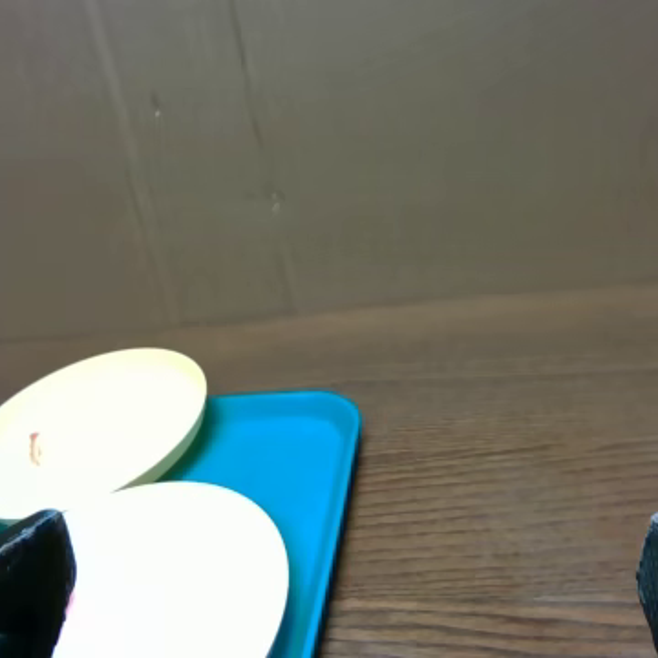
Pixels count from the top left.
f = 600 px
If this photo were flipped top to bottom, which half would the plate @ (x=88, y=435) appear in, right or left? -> left
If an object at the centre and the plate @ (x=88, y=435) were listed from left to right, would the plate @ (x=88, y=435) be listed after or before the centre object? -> before
